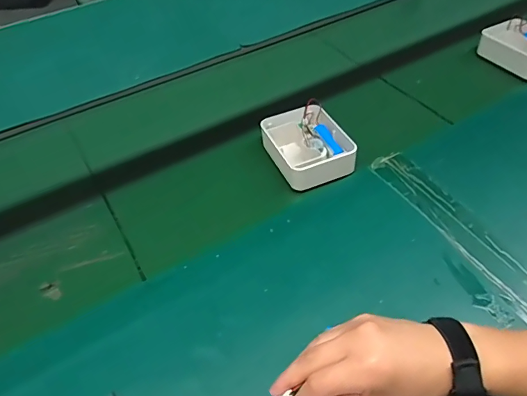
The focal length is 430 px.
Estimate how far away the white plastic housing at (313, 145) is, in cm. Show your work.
Endpoints: (272, 160), (346, 133)
True span ≈ 11.3 cm
Span in pixels = √((346 - 272)² + (160 - 133)²) = 79 px
Depth = focal length · true span / span in pixels = 430 · 11.3 / 79 = 61.5 cm
